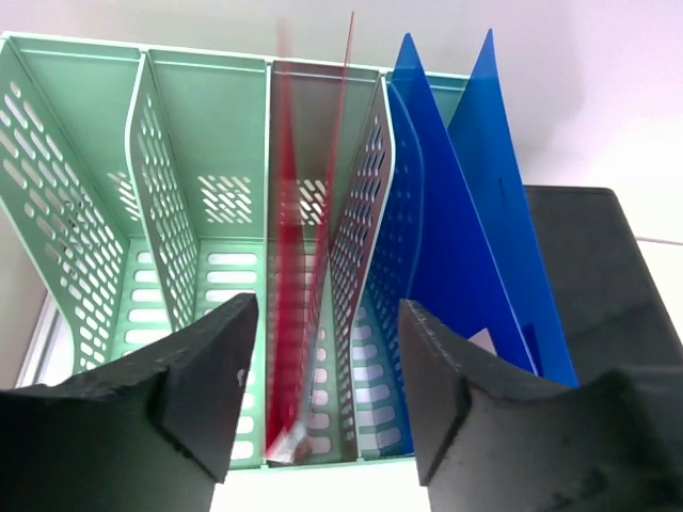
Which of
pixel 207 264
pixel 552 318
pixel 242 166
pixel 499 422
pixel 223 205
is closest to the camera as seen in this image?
pixel 499 422

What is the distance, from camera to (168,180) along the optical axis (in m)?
0.338

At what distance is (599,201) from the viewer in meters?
0.404

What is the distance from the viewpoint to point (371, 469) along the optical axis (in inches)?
17.02

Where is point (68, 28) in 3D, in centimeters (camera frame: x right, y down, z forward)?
(-22.5, -19.1, 34.2)

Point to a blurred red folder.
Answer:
(287, 272)

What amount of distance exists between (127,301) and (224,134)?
0.773 ft

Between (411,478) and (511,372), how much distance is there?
0.412 m

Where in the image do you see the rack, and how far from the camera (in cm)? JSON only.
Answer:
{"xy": [181, 193], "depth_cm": 39.7}

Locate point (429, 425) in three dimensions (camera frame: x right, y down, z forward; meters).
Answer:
(0.019, 0.037, 0.093)

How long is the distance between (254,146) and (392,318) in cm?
20.0

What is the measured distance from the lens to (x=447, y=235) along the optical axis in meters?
0.250

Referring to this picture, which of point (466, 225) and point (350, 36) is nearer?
point (466, 225)

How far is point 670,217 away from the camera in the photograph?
1.904 ft

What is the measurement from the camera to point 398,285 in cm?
36.1

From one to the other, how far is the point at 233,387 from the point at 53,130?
11.58 inches

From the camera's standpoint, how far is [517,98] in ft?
1.311

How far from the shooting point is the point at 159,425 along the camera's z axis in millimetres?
74

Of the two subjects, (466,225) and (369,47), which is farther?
(369,47)
